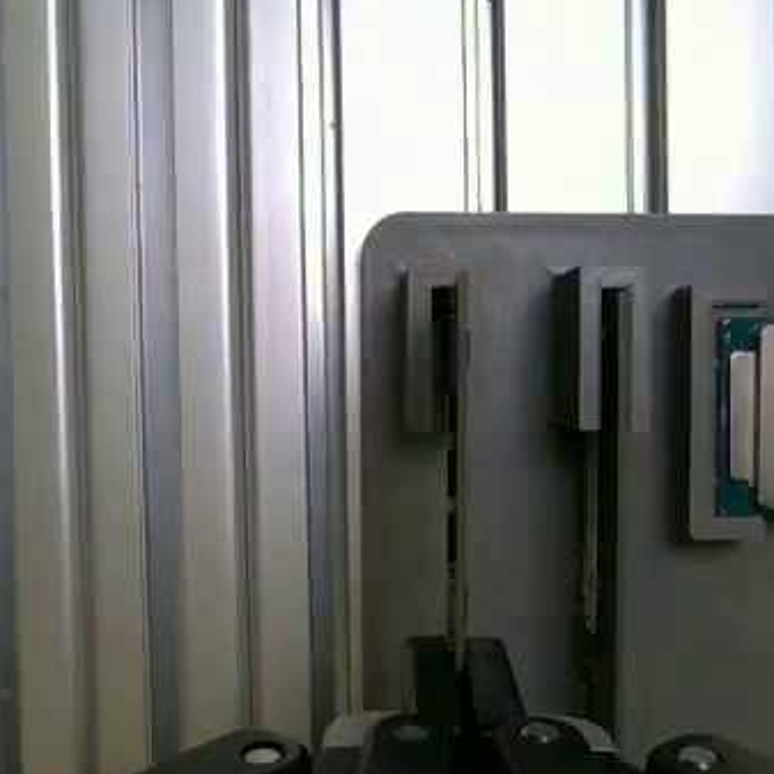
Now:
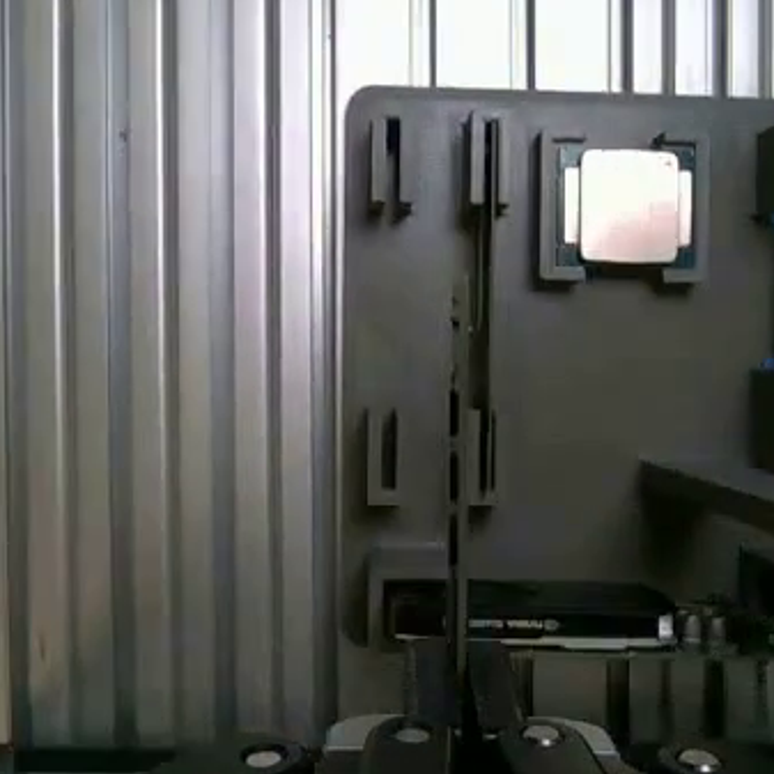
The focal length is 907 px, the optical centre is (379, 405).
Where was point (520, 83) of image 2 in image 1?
[644, 187]
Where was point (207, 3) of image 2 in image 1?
[132, 78]
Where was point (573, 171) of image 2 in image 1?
[745, 358]
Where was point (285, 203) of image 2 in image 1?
[265, 402]
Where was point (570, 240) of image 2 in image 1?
[740, 474]
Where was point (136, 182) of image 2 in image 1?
[22, 374]
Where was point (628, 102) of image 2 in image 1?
out of view
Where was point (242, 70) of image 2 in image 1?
[190, 186]
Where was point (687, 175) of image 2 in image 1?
out of view
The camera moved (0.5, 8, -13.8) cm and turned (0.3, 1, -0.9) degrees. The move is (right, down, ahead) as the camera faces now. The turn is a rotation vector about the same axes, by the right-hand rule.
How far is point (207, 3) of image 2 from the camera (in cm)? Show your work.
Same point in image 1: (132, 78)
Lens distortion: small
Without the rotation = (132, 78) rotated by (-0.3, -1, 0.9) degrees = (121, 78)
Shift in x = 121 - 207 = -86 px
Pixels from centre = 121 - 379 = -258 px
Depth = (focal length * move right - pixels from centre * move ahead) / shift = (907 * 0.5 - (-258) * (-13.8)) / (-86) = (453.5 - 3560.4) / (-86) = -3106.9 / (-86) = 36.1 cm
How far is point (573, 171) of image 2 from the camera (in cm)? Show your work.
Same point in image 1: (745, 358)
Lens distortion: small
Without the rotation = (745, 358) rotated by (-0.3, -1, 0.9) degrees = (727, 369)
Shift in y = 369 - 171 = 198 px
Pixels from centre = 369 - 405 = -36 px
Depth = (focal length * move down - pixels from centre * move ahead) / shift = (907 * 8 - (-36) * (-13.8)) / 198 = (7256 - 496.8) / 198 = 6759.2 / 198 = 34.1 cm
